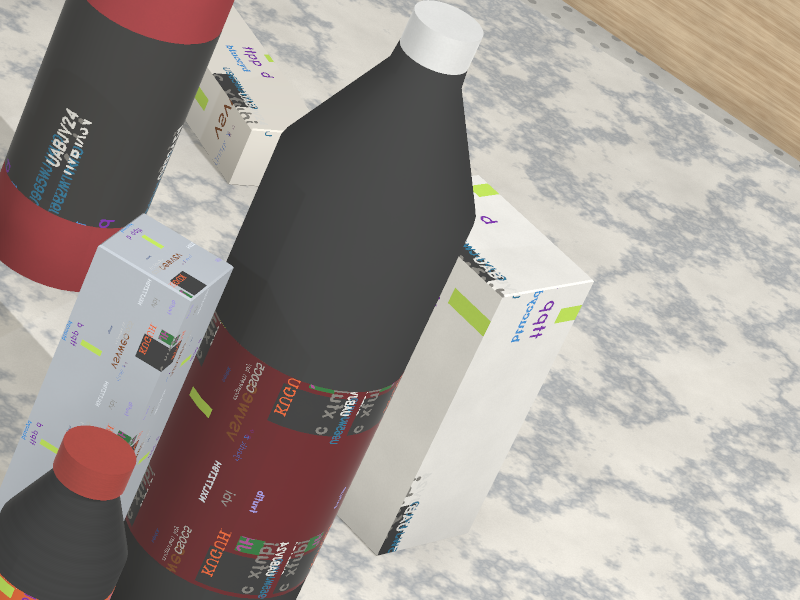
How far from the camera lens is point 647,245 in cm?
191.1

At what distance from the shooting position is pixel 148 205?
163.2 centimetres

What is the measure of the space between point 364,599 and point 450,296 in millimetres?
148

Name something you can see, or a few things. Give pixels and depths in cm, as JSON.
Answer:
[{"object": "bottle", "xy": [311, 328], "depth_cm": 133.4}]

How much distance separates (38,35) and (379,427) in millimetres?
417

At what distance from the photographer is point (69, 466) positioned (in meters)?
1.262

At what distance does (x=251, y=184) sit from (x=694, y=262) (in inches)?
11.34

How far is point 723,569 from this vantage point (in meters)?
1.652

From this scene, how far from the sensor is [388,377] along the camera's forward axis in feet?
4.475

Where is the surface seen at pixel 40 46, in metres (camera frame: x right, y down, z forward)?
(-0.201, -0.142, 1.827)

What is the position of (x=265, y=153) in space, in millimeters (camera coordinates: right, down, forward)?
(-73, -80, 1777)

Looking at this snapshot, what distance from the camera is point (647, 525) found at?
1659 mm

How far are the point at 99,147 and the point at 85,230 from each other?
0.048 metres

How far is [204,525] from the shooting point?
138.8cm

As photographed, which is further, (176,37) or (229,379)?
(176,37)

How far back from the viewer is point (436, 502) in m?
1.548

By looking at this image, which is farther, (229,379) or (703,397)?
(703,397)

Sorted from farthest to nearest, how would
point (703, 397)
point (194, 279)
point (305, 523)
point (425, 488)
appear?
point (703, 397), point (425, 488), point (305, 523), point (194, 279)
